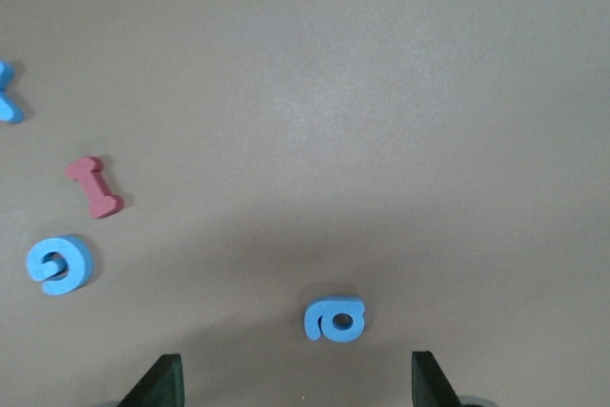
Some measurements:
1. How far from the tips of my gripper is the small blue letter at (320, 316), in centimeters? Roughly is fine.
About 6 cm from the small blue letter at (320, 316).
